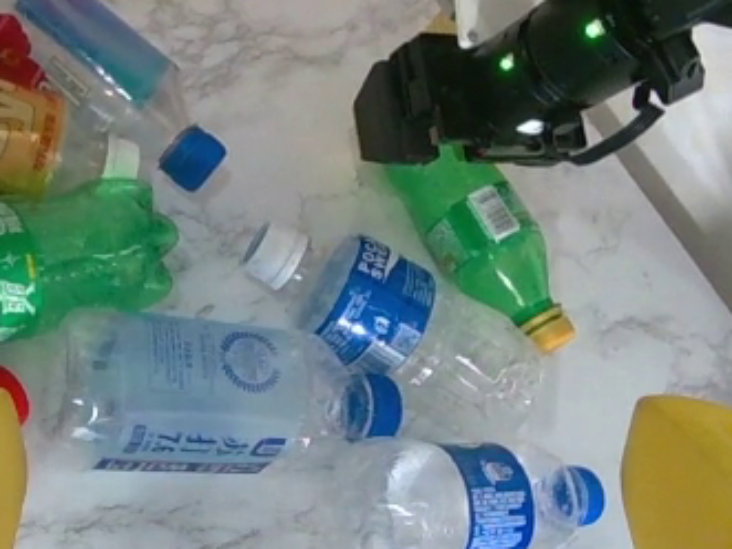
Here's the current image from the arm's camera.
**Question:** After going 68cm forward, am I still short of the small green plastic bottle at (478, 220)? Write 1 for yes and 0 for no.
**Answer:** 0

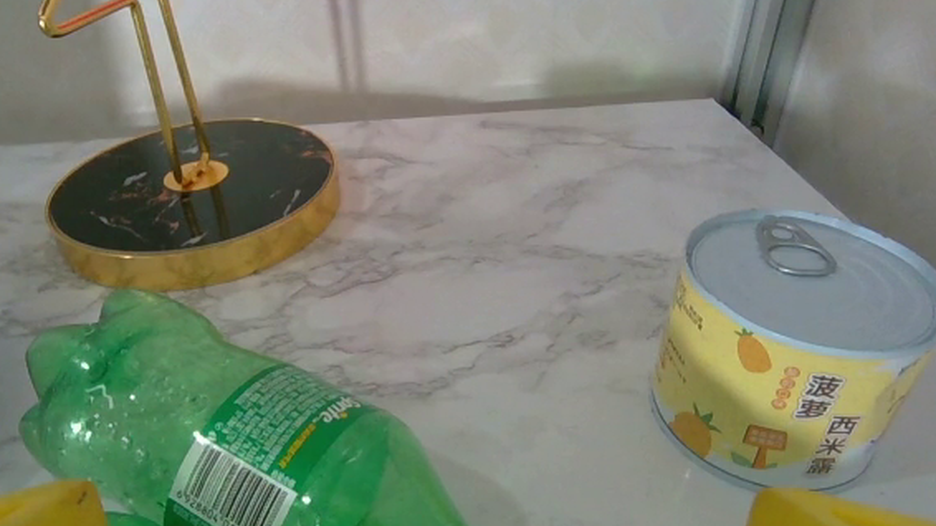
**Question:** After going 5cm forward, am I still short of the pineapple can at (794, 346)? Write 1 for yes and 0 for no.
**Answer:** 1

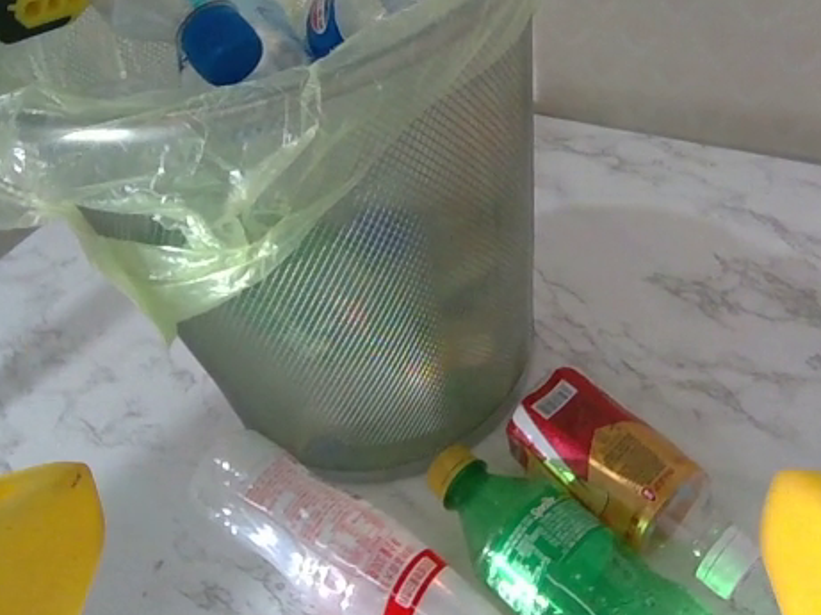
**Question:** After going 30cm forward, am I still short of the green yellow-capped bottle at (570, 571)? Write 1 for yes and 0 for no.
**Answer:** 0

